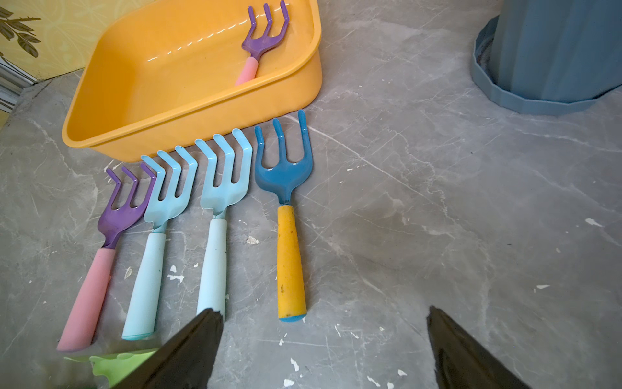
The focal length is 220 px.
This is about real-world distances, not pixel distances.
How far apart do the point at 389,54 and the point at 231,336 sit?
0.362 m

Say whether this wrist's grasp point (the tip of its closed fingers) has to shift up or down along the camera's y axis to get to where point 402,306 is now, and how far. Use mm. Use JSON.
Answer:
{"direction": "down", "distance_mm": 39}

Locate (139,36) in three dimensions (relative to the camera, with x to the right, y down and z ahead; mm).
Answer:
(-305, -256, 378)

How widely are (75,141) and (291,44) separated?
314mm

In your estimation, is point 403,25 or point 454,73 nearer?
point 454,73

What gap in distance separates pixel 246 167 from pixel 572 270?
319 millimetres

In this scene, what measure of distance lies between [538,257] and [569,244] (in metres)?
0.025

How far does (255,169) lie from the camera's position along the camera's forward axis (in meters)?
0.265

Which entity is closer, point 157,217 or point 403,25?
point 157,217

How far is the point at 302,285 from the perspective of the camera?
20.1 centimetres

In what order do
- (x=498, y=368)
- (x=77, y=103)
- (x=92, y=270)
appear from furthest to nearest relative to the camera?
(x=77, y=103), (x=92, y=270), (x=498, y=368)

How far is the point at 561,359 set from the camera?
15.5cm

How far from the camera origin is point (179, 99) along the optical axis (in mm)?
361

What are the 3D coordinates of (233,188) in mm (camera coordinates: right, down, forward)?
(-102, -8, 269)

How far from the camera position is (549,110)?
0.687 ft

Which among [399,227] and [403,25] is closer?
[399,227]

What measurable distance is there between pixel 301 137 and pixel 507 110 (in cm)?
22.4

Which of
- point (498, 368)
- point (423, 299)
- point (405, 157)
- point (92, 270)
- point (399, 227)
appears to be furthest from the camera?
point (92, 270)

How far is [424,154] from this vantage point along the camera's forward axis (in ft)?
0.760

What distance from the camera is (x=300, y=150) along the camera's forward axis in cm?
27.0

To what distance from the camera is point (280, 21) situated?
363 millimetres

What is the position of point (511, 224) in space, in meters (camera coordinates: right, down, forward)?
(0.171, 0.024, 0.191)

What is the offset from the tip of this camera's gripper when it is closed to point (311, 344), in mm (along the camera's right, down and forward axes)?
(-5, 73, 99)

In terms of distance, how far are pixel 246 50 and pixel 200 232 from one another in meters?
0.272

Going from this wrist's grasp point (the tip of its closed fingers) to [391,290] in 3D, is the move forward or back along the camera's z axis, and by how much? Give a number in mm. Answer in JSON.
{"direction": "forward", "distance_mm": 99}

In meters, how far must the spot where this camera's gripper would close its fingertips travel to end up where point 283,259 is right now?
0.115

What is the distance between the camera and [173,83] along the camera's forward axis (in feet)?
1.246
